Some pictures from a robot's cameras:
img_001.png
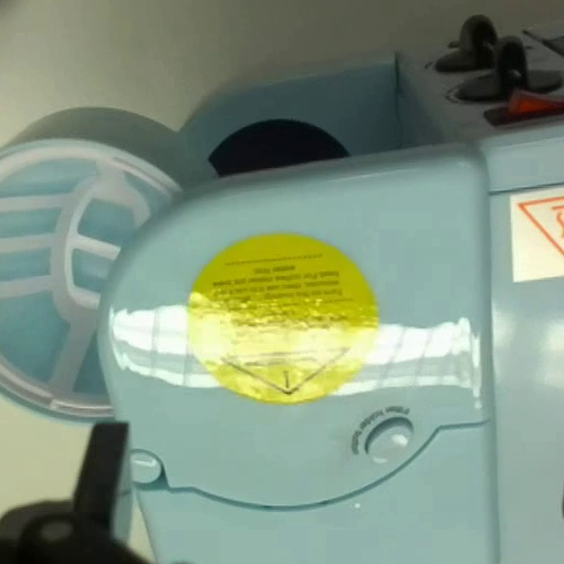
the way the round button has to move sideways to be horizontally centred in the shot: left.
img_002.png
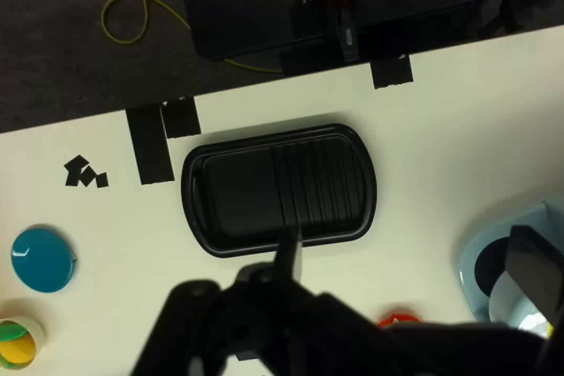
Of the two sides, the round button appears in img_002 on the left.
